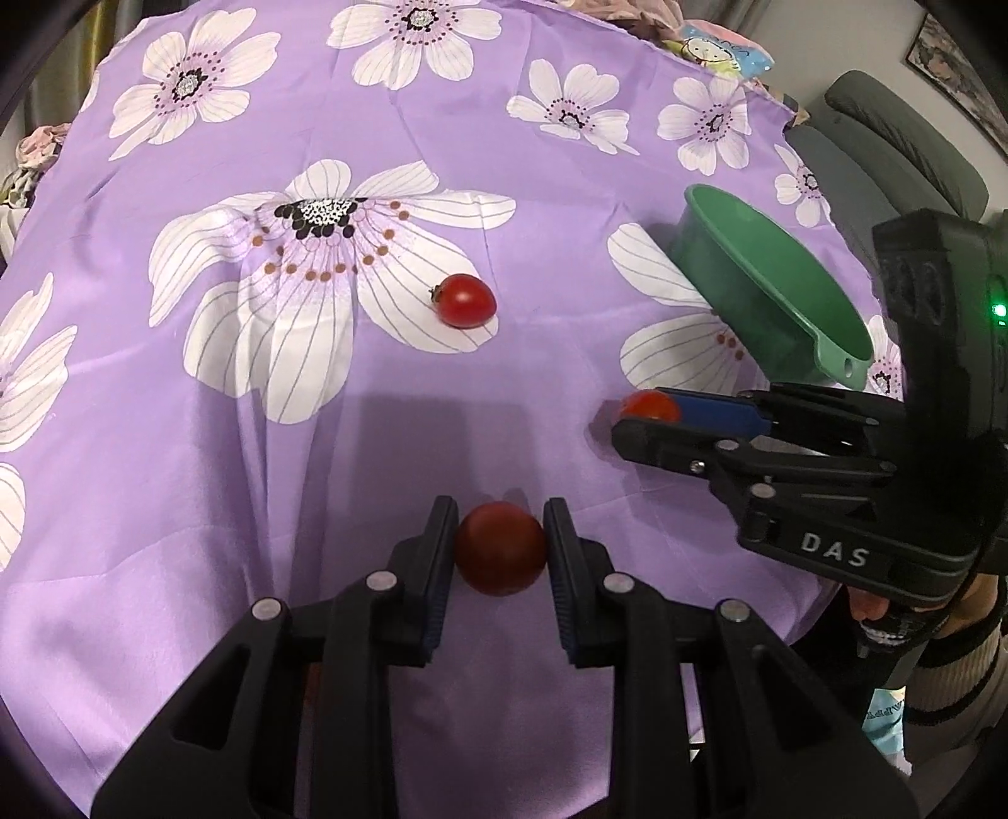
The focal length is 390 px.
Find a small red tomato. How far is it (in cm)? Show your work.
Pixel: (463, 300)
Edge pixels: (445, 279), (482, 325)
Apparent span = √((482 - 445)² + (325 - 279)²) = 59 px
Real span ≈ 3.0 cm
Depth = focal length × real span / apparent span = 390 × 3.0 / 59 = 19.8 cm
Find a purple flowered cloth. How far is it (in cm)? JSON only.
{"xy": [239, 399], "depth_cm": 12.7}
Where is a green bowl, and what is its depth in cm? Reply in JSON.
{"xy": [772, 291], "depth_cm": 17.8}
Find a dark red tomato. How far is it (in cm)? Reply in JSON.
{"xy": [498, 541], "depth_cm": 10.2}
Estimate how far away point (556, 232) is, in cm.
23.7
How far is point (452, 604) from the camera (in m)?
0.124
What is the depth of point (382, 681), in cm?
5.4
